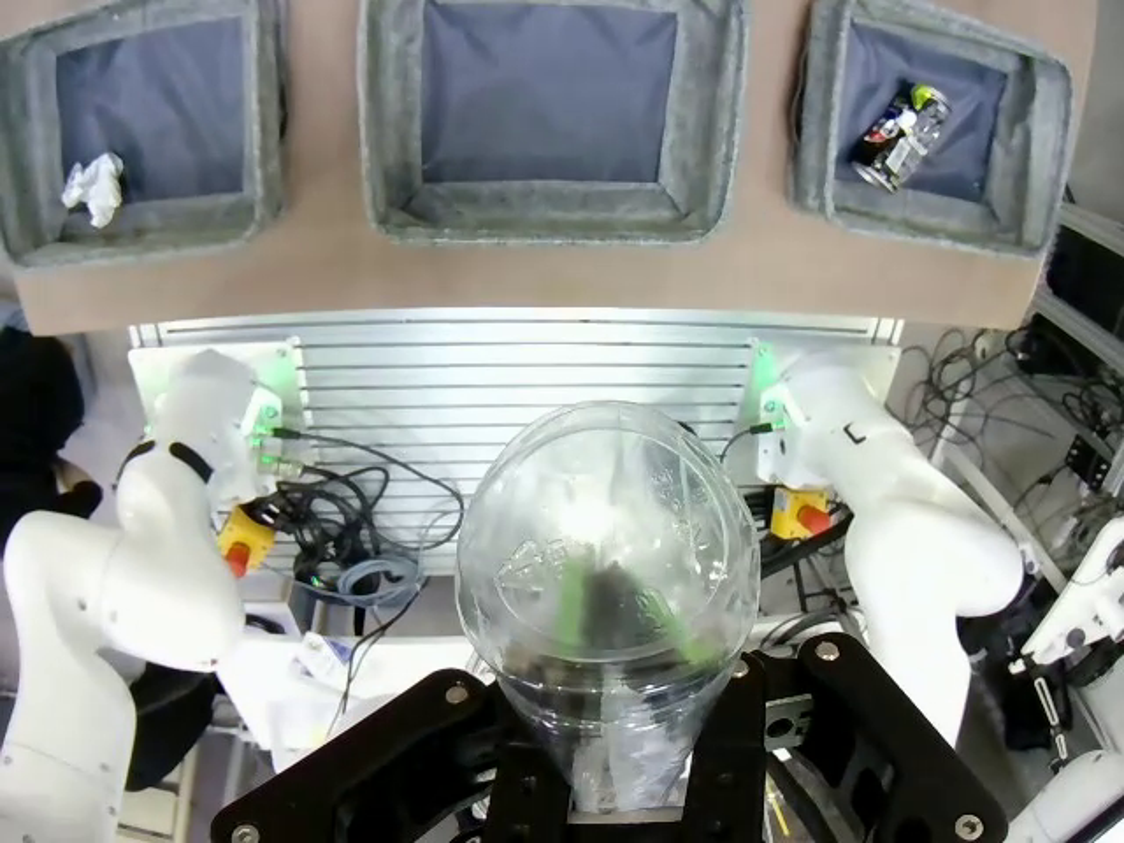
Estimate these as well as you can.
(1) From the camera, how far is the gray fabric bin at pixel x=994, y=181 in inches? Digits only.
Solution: 21.4
